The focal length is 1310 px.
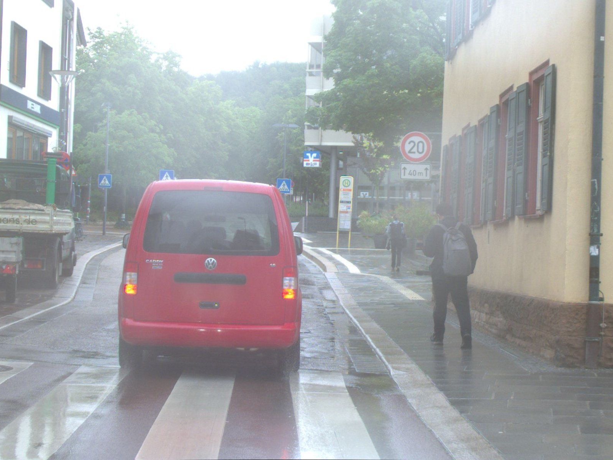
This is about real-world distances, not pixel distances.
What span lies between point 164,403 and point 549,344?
16.7 feet

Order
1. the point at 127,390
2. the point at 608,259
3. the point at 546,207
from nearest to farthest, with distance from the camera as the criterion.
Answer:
the point at 127,390
the point at 608,259
the point at 546,207

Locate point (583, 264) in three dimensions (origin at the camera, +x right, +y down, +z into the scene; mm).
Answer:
(2718, 333, 12945)

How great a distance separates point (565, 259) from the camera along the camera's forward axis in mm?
13509

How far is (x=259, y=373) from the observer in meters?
11.6

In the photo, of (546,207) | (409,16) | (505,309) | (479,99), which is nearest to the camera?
(546,207)

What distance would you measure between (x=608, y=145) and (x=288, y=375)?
12.8ft

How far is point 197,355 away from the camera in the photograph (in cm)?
1164

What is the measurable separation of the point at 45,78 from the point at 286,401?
32.1 m

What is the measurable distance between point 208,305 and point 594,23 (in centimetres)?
479

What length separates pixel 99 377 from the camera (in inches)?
461

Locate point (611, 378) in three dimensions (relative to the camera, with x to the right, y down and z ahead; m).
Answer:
(2.96, 1.44, 12.82)

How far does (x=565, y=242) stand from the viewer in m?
13.5

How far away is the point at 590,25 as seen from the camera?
42.7 feet

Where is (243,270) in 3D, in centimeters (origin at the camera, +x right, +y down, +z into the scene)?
(-56, 36, 1162)

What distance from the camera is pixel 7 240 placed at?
750 inches

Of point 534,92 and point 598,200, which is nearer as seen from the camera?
point 598,200

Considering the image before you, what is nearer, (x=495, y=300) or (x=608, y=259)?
(x=608, y=259)

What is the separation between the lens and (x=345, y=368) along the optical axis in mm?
13466

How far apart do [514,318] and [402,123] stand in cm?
1884

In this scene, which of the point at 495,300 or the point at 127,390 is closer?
the point at 127,390

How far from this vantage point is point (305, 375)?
40.1ft

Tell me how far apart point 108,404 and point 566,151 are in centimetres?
572
